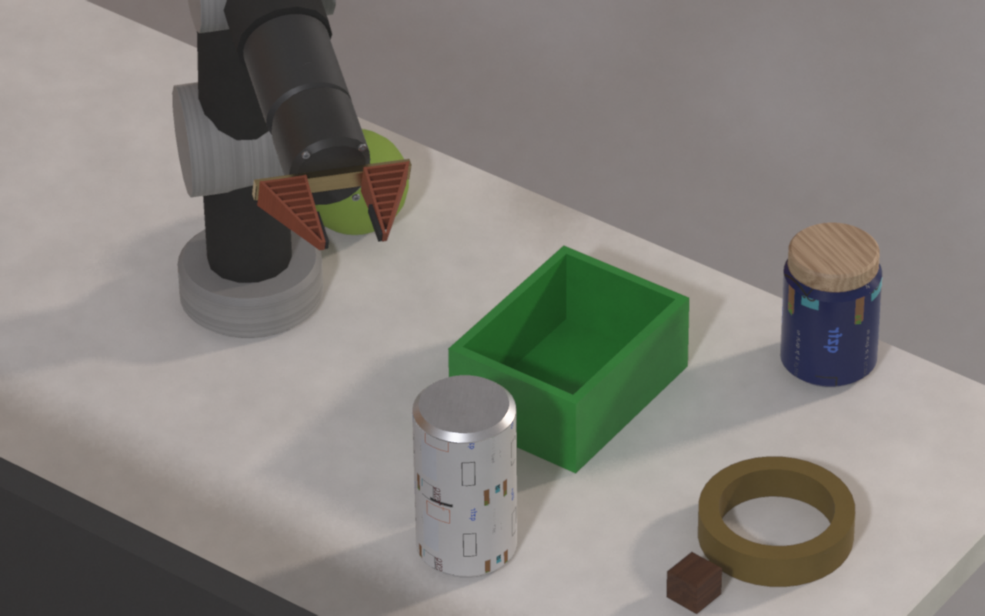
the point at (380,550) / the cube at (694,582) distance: 0.21 meters
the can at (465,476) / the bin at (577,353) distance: 0.26 meters
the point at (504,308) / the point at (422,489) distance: 0.20 meters
